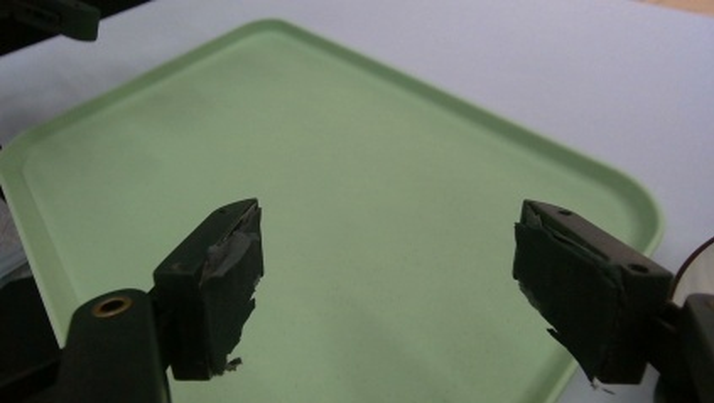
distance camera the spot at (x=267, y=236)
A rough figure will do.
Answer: Approx. 22 centimeters.
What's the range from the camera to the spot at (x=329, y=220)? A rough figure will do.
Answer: Approx. 22 centimeters.
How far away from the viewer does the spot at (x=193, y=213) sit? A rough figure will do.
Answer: Approx. 23 centimeters.
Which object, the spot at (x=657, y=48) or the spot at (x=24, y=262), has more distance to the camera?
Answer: The spot at (x=657, y=48).
